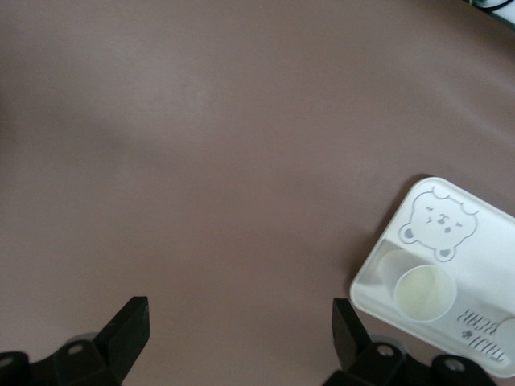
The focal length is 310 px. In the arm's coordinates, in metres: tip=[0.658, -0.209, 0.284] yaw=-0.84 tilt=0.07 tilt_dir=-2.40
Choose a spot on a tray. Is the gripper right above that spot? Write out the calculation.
Tray: pixel (449, 229)
Going straight down, the gripper lands at: (252, 208)
Error right in the picture ≈ 0.283 m
Error up in the picture ≈ -0.036 m
Picture right, in the arm's axes = (cos(yaw), sin(yaw)) = (cos(-0.84), sin(-0.84)) = (0.667, -0.745)
Picture up, in the arm's axes = (-sin(yaw), cos(yaw)) = (0.745, 0.667)
Move = error right * picture right + error up * picture up = 0.283 * (0.667, -0.745) + (-0.036) * (0.745, 0.667) = (0.162, -0.235) m
New position = tip + move = (0.658, -0.209) + (0.162, -0.235) = (0.820, -0.444) m
Distance to move = sqrt(0.162^2 + (-0.235)^2) = 0.285 m
Lined up (within 0.02 m)? 0.285 >= 0.02, so no
